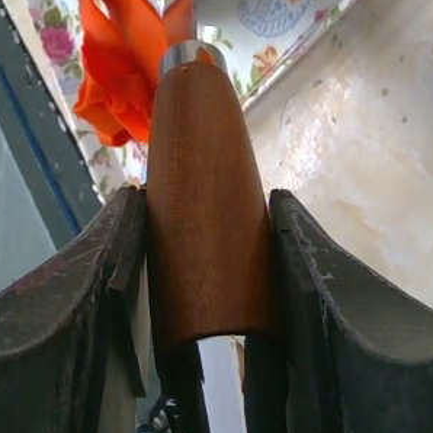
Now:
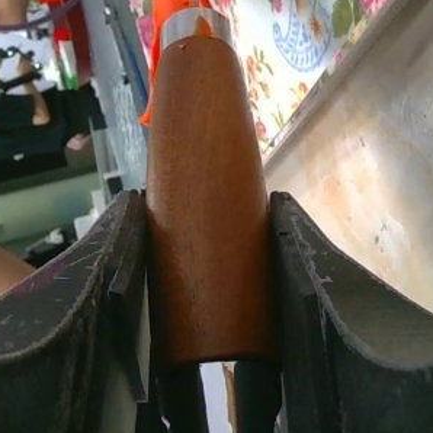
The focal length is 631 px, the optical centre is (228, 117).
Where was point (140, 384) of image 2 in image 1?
on the gripper
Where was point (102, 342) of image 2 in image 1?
on the gripper
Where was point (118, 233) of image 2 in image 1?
on the gripper
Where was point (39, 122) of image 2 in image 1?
out of view
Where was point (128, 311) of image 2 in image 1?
on the gripper
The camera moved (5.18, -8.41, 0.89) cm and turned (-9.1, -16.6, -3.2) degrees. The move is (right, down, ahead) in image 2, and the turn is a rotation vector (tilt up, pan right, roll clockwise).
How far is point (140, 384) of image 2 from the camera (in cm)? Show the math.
In image 1: it moves with the camera, so can't triangulate
Estimated depth ≈ 9.8 cm
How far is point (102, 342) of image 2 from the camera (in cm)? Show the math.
In image 1: it moves with the camera, so can't triangulate
Estimated depth ≈ 7.4 cm
